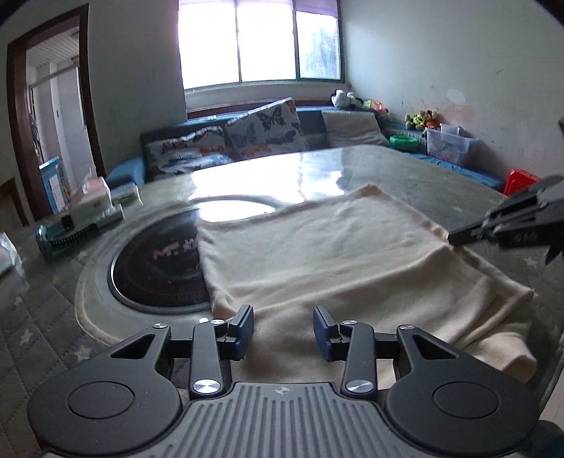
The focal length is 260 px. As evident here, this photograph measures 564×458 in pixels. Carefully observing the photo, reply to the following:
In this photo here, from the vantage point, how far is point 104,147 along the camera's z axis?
163.2cm

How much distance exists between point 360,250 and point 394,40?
290.7 cm

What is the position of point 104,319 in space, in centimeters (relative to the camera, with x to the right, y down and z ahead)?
(-17.4, 6.9, 20.5)

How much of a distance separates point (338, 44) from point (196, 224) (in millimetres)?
3520

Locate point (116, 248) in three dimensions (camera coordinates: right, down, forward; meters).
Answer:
(-0.236, 0.001, 0.317)

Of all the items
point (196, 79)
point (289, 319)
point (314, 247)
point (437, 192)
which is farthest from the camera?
point (196, 79)

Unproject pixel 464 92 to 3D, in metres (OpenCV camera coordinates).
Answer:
(1.535, -1.317, 1.534)

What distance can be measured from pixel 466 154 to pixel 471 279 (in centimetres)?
199.8

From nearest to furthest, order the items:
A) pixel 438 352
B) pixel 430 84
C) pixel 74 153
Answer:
pixel 438 352
pixel 430 84
pixel 74 153

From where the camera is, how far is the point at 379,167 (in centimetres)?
55.1

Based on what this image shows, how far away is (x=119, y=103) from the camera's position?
152.8cm

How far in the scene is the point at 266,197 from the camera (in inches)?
16.51

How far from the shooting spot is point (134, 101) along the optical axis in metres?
1.584

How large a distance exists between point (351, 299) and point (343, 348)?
98mm

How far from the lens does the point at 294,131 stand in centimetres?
200.0

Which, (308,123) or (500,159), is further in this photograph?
(308,123)

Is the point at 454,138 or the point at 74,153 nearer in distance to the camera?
the point at 454,138

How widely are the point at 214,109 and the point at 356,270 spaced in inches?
95.77

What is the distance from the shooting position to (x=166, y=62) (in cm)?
154.8

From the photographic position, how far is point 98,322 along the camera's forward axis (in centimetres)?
20.0

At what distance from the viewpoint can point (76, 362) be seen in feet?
0.512

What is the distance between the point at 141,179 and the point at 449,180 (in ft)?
5.090

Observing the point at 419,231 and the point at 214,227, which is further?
the point at 214,227
